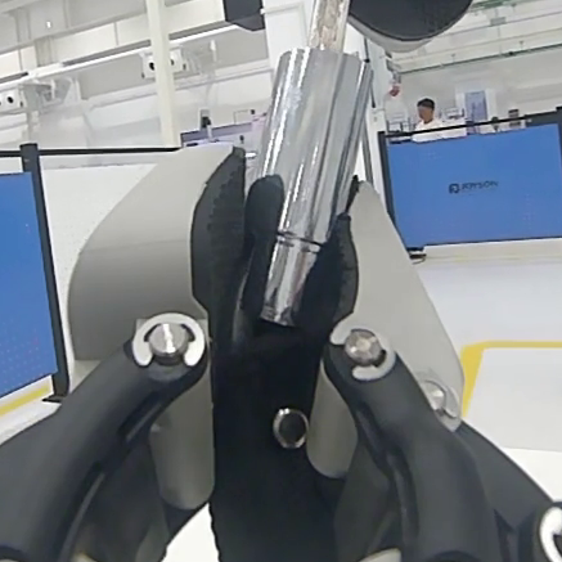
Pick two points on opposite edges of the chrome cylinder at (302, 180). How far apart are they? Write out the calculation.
True size ≈ 5.1 cm
Edges: (274, 321), (330, 47)
Size in pixels = √((330 - 274)² + (321 - 47)²) = 280 px
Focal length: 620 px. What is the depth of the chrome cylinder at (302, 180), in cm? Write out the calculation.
Distance = focal length · true size / size in pixels = 620 · 5.1 / 280 = 11.3 cm
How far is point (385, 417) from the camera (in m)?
0.08
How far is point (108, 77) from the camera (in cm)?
612.6
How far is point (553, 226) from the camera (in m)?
4.91
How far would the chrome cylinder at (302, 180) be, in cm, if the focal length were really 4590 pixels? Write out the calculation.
Distance = focal length · true size / size in pixels = 4590 · 5.1 / 280 = 83.6 cm
